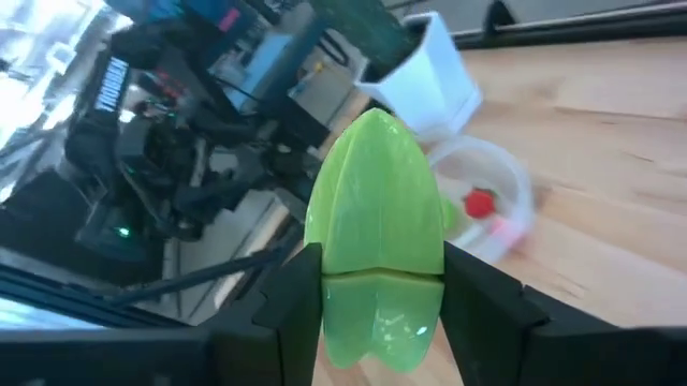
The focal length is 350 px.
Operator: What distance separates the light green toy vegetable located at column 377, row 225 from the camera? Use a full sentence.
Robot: From the look of it, the light green toy vegetable located at column 377, row 225 is 0.092 m from the camera.
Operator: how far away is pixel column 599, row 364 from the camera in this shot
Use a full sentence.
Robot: The photo places pixel column 599, row 364 at a depth of 0.045 m.
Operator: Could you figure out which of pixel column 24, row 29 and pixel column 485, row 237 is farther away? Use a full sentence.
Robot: Comparing pixel column 485, row 237 and pixel column 24, row 29, the more distant object is pixel column 24, row 29.
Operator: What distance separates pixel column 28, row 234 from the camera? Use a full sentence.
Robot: The camera is separated from pixel column 28, row 234 by 3.015 m.
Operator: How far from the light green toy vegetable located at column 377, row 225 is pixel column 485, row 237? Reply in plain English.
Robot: Straight-line distance, pixel column 485, row 237 to the light green toy vegetable located at column 377, row 225: 0.335 m.
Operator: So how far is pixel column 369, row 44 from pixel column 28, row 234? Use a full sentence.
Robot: Taking depth into account, pixel column 369, row 44 and pixel column 28, row 234 are 3.841 m apart.
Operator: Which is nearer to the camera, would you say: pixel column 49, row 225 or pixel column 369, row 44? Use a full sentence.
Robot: From the camera's viewpoint, the closer of pixel column 49, row 225 and pixel column 369, row 44 is pixel column 369, row 44.
